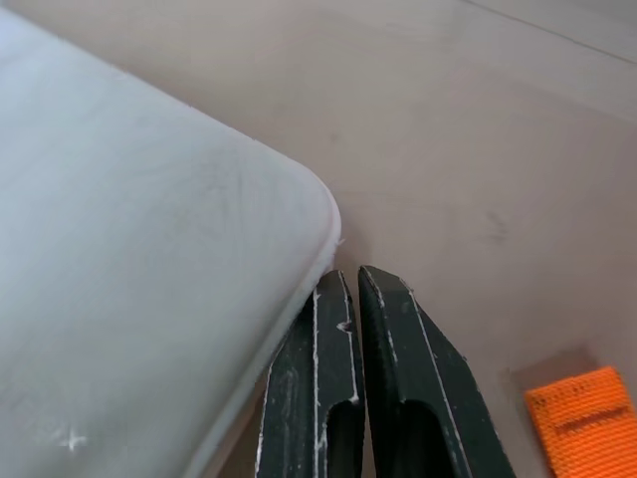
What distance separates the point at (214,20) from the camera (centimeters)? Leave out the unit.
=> 14.9
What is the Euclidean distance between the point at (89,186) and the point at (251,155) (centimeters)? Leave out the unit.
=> 3.7
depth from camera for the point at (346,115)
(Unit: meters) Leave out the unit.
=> 0.130
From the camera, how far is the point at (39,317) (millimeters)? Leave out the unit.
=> 74
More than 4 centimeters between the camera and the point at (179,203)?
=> Yes
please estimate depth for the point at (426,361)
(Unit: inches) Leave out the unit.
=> 2.5
